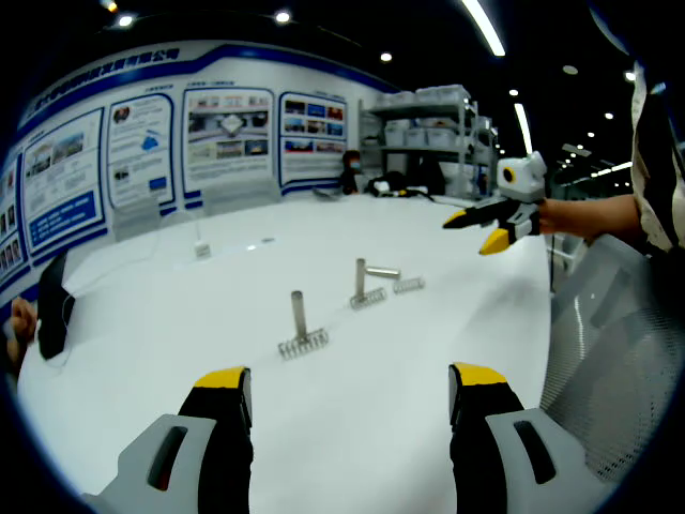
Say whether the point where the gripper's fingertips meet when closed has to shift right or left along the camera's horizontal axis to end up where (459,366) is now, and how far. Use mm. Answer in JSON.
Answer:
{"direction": "right", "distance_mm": 51}

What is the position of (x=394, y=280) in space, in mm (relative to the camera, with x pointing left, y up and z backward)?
(-78, -28, -358)

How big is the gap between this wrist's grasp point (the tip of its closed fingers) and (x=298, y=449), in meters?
0.082

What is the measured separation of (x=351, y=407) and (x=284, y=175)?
7.869ft

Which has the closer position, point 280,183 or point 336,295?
point 336,295

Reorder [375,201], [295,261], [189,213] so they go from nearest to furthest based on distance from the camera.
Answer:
[295,261] < [375,201] < [189,213]

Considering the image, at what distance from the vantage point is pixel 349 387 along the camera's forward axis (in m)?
0.175

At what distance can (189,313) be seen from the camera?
0.255 metres

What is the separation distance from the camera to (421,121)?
260.7 cm

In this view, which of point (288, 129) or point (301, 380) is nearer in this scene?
point (301, 380)

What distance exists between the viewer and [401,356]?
0.207 m

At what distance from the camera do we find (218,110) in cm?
150.2

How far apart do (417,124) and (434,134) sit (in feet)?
2.360

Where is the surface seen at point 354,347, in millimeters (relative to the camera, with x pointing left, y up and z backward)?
(-9, -87, -221)

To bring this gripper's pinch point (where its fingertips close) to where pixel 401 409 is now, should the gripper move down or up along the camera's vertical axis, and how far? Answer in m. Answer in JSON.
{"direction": "down", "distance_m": 0.059}

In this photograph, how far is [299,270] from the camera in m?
0.387

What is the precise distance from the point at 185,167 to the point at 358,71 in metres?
2.471

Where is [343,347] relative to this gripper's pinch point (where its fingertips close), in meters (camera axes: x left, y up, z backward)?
(0.006, -0.028, -0.105)

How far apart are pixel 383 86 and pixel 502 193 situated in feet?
11.272

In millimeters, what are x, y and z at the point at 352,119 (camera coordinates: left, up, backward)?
(-89, 1843, -2517)

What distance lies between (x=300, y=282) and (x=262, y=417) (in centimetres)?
22.8

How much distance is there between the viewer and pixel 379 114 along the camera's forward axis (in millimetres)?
2655

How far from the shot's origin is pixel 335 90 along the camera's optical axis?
2194 millimetres

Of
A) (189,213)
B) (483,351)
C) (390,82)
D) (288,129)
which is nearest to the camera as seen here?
(483,351)

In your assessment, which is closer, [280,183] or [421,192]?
[421,192]

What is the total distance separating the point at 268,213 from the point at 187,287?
2.026 ft

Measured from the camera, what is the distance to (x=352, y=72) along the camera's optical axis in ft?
7.279
